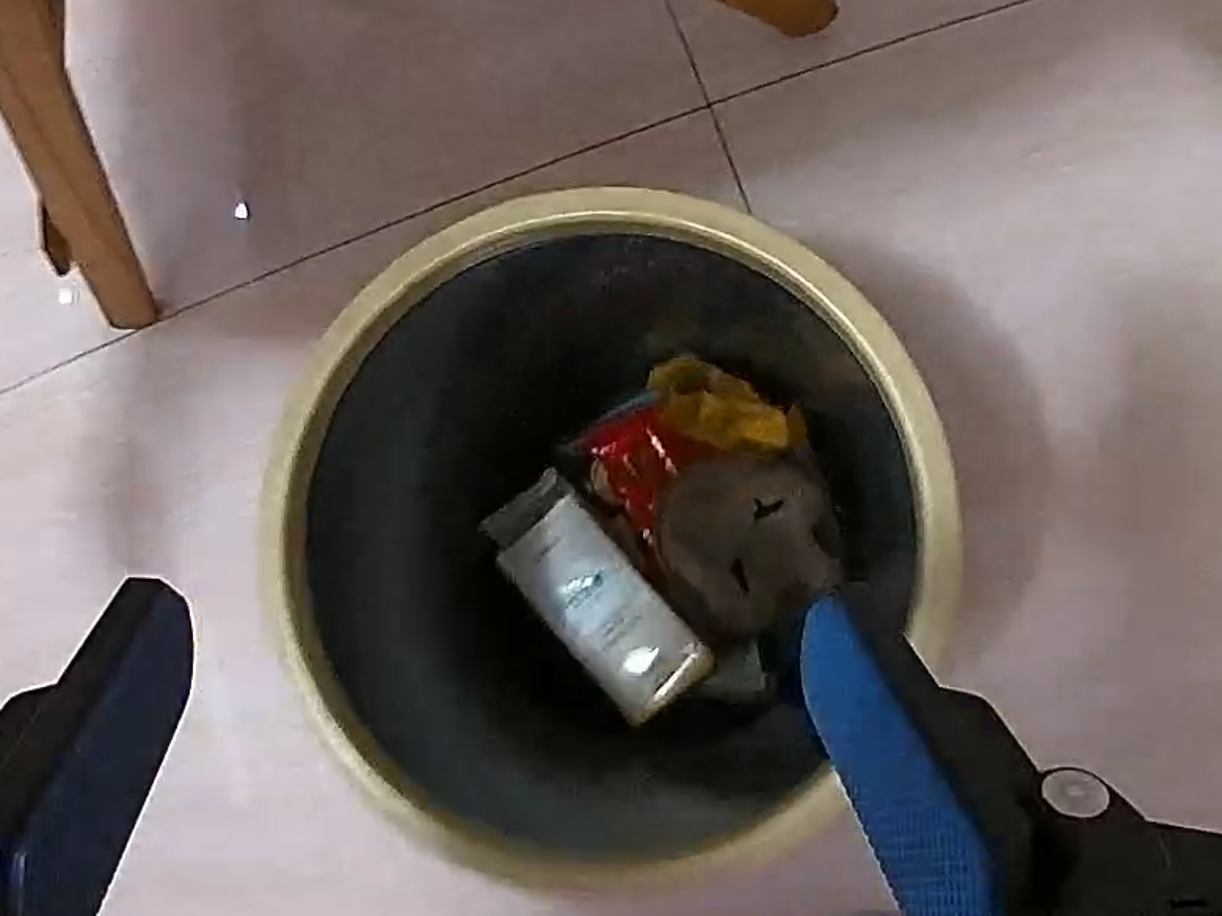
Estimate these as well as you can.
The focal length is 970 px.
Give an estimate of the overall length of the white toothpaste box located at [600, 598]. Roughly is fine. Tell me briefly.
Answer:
close to 132 mm
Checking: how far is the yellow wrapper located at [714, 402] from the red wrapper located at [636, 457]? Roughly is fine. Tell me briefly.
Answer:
About 50 mm apart.
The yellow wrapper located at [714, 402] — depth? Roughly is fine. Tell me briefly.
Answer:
Roughly 491 mm.
